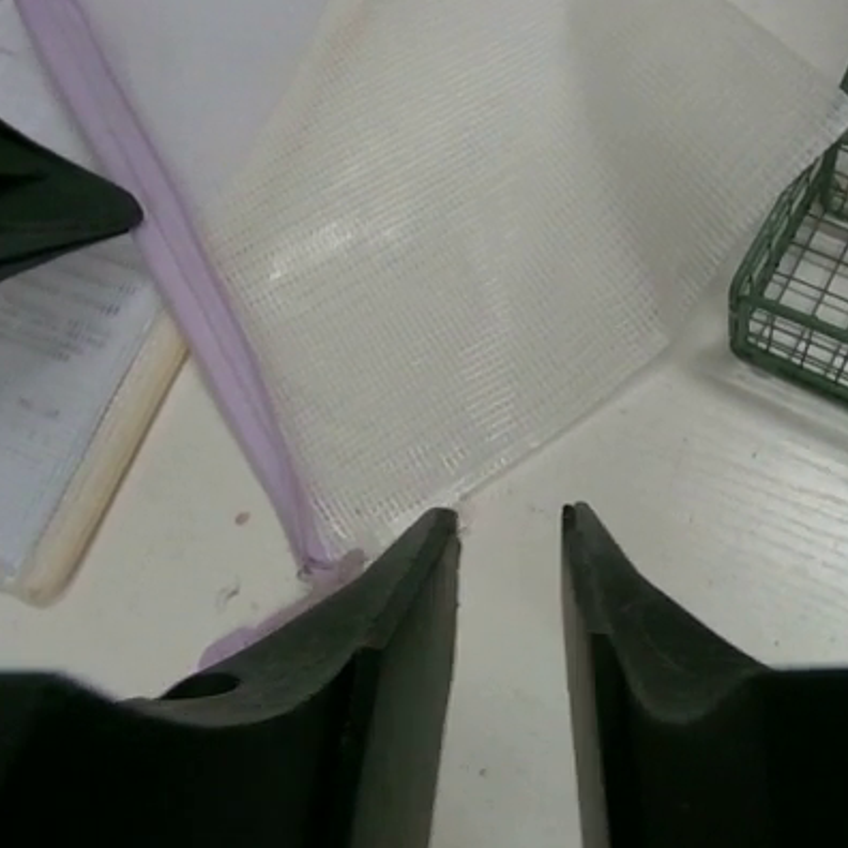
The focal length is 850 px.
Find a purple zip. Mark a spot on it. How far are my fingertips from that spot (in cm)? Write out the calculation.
Where the fingertips would meet: at (509, 522), depth ≈ 14.9 cm
Purple zip: at (52, 16), depth ≈ 40.0 cm
Forward = object depth − fingertip depth = 40.0 − 14.9 = 25.1 cm
Right of the fingertips ≈ -22.8 cm
Down from the fingertips ≈ -20.9 cm
Total distance = √(forward² + right² + down²) = √(25.1² + (-22.8)² + (-20.9)²) = 39.8 cm
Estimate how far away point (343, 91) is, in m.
0.356
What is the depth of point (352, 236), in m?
0.332
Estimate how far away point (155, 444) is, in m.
0.321
